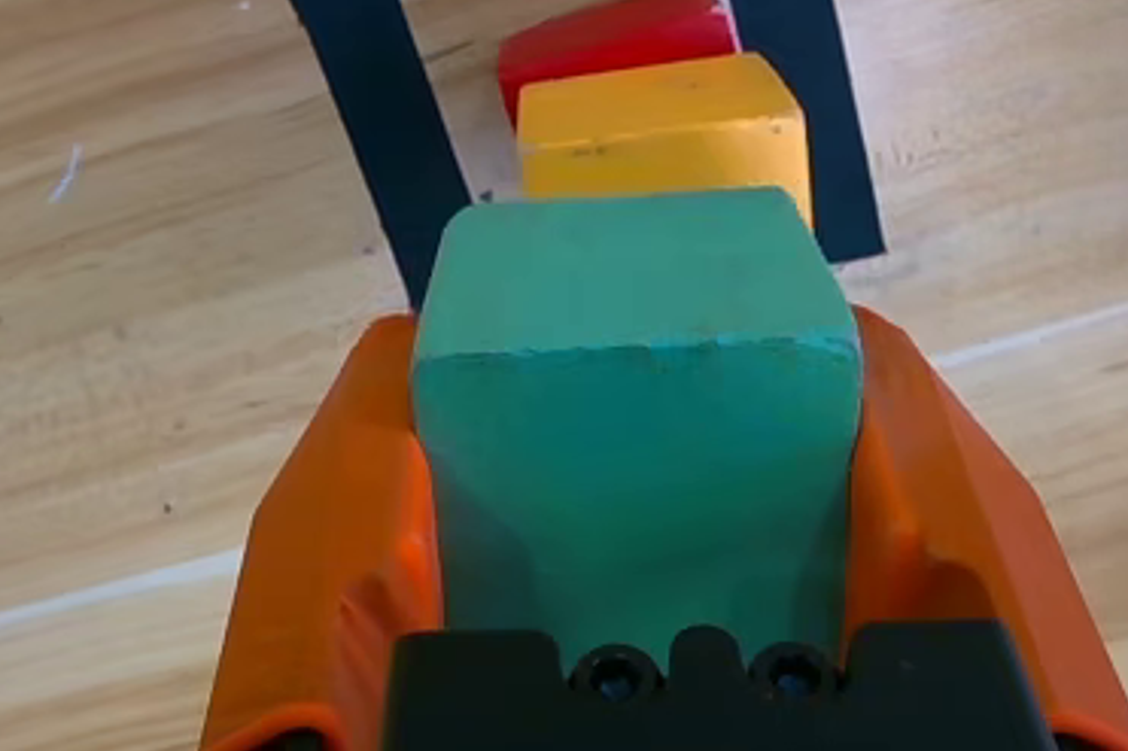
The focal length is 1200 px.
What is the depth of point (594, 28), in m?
0.215
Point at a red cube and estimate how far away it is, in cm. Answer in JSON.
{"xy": [664, 25], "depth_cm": 20.1}
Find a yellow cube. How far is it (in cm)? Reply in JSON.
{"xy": [697, 123], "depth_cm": 16.5}
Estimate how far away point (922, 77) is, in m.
0.243
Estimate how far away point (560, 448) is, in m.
0.109
